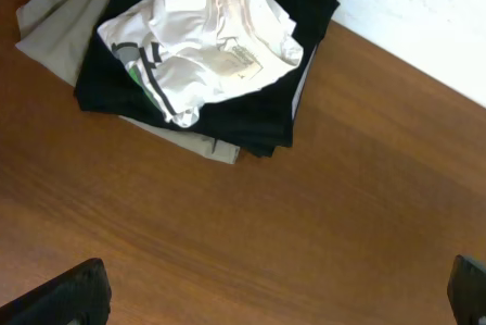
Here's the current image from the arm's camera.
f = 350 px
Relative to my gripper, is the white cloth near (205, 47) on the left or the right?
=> Left
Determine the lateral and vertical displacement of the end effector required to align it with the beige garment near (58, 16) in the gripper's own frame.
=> Left 0.261 meters, up 0.035 meters
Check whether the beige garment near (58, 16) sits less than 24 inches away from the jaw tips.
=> Yes
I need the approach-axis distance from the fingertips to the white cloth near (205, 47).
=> 0.355 meters
